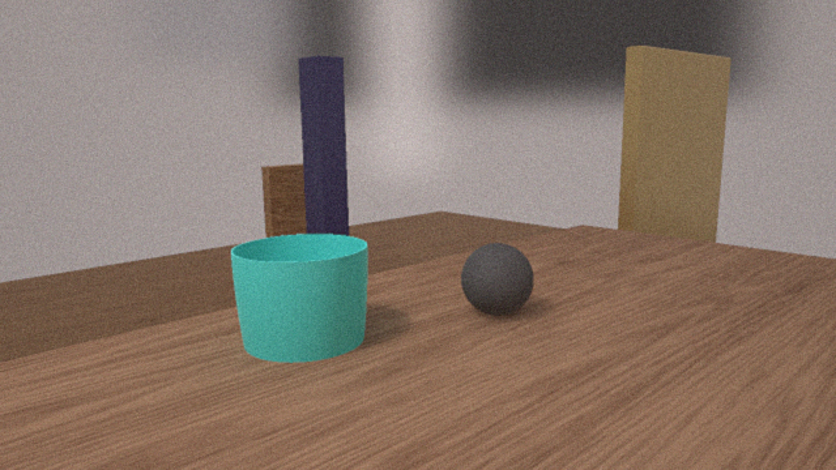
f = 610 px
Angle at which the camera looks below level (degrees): 11
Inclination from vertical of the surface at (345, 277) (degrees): 2
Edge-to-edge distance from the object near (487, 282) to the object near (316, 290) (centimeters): 9.2
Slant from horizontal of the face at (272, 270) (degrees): 89
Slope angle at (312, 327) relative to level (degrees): 85
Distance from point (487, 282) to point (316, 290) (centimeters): 15.8
